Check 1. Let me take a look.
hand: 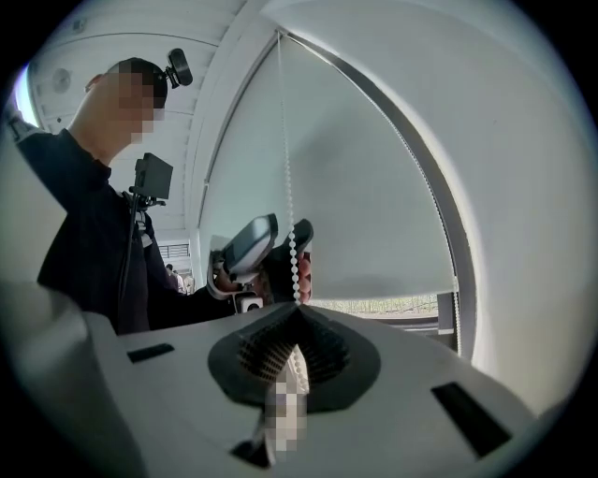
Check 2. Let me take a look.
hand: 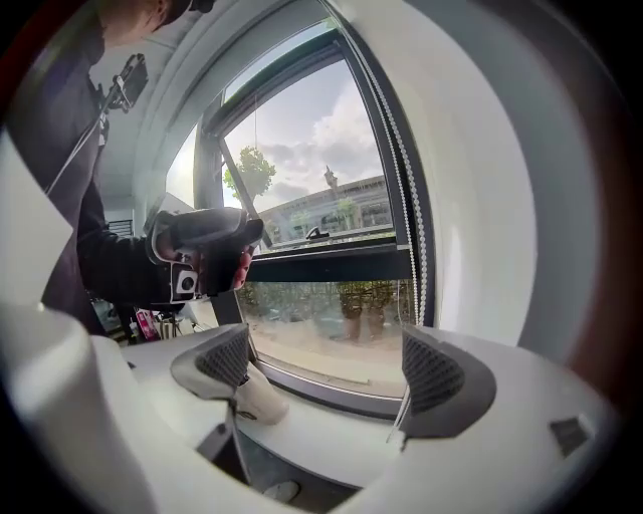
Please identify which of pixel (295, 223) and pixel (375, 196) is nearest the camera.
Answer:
pixel (375, 196)
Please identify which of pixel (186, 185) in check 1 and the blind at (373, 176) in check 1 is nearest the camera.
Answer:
the blind at (373, 176) in check 1
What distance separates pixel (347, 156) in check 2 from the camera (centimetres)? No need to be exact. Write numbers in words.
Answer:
fifty-seven centimetres
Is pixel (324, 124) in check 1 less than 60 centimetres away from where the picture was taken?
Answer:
yes
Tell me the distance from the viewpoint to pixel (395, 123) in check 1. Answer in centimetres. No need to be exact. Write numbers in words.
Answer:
twenty centimetres
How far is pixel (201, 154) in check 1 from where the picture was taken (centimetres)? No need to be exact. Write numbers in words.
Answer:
one hundred twenty-five centimetres
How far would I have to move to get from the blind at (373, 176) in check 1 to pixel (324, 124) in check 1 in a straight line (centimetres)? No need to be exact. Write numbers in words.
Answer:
twenty-two centimetres
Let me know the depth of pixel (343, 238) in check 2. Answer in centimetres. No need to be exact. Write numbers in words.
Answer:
seventy-seven centimetres
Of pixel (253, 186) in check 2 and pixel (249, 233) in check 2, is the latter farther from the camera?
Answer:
no
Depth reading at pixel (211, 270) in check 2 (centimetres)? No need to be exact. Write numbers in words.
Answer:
eighteen centimetres
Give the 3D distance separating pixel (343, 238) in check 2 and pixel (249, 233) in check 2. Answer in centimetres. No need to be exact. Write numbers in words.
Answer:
sixty-three centimetres
